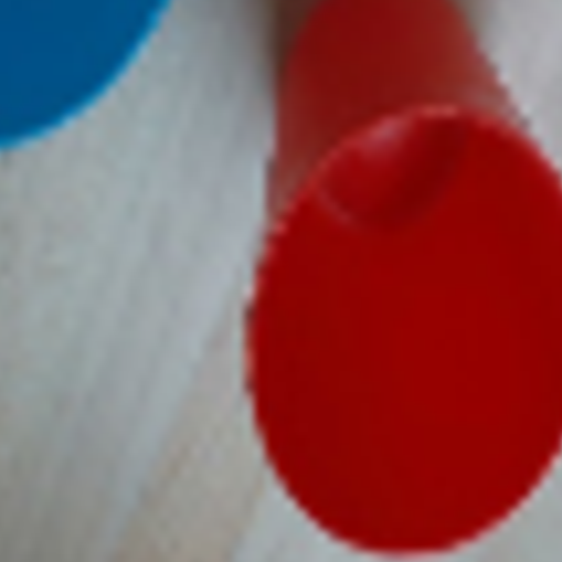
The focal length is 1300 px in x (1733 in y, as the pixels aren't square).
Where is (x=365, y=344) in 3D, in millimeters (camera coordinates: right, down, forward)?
(21, 12, 323)

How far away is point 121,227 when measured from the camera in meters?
0.353

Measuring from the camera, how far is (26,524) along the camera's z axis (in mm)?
387

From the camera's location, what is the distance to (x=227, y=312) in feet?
1.195

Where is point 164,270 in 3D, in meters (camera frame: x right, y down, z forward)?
(-0.032, -0.002, 0.358)

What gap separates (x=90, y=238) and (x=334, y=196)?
6.6cm

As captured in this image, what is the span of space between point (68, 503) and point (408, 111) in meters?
0.172

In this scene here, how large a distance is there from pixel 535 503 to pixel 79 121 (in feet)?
0.523

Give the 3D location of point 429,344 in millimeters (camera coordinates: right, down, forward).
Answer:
(36, 12, 321)

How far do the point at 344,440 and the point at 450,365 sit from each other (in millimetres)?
33

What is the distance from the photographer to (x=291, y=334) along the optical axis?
309 mm

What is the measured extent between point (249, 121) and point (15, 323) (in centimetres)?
7.8

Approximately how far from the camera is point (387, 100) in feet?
0.867

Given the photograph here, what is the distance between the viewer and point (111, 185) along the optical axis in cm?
34.8

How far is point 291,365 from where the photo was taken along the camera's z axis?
302 mm

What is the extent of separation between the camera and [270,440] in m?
0.277

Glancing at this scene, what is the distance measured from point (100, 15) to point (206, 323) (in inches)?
3.49

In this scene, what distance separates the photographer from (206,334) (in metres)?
0.366
